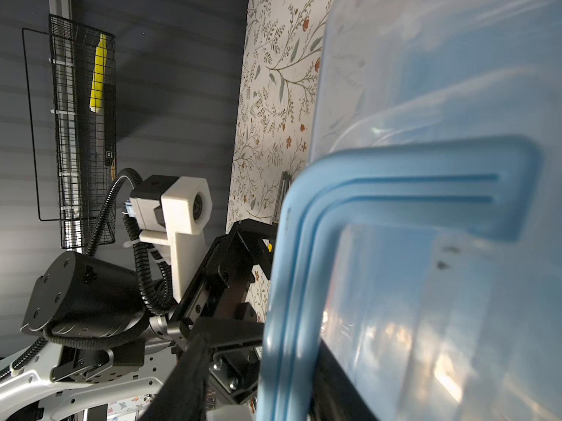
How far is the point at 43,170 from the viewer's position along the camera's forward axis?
1.623 ft

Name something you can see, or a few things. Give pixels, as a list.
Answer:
- blue handle [413,176]

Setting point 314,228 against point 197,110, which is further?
point 197,110

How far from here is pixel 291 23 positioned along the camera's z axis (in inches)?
15.00

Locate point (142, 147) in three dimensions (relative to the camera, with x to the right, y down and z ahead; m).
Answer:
(-0.345, -0.145, 0.576)

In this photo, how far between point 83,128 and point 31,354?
438 mm

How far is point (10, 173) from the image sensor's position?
0.471 metres

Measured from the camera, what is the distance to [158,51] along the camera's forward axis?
1.755 ft

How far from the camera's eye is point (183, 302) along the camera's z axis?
0.180 metres

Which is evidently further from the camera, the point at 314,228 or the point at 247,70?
the point at 247,70

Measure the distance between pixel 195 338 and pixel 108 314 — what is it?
0.145 meters

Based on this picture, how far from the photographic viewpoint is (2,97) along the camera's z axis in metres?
0.434

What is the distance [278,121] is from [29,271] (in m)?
0.678

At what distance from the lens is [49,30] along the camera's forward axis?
42.4 cm

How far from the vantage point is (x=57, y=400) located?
329 mm

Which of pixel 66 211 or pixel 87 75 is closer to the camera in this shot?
pixel 87 75

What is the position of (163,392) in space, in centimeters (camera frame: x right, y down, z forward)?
(-3.2, 4.6, 6.3)

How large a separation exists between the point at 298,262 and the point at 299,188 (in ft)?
0.065
